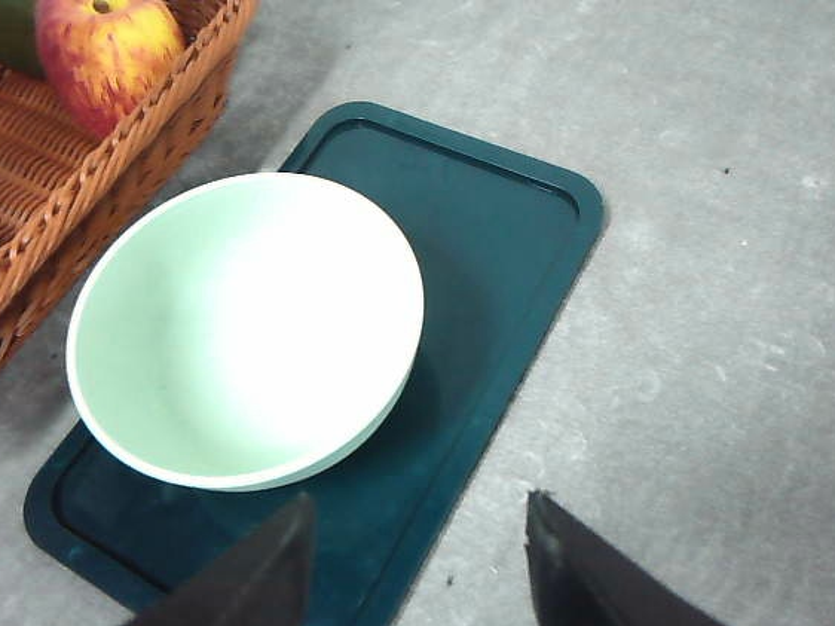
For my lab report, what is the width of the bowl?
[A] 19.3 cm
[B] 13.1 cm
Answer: [B]
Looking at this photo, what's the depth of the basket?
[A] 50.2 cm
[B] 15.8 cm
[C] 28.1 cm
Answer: [C]
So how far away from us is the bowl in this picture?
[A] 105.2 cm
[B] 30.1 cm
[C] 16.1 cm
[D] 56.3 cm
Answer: [B]
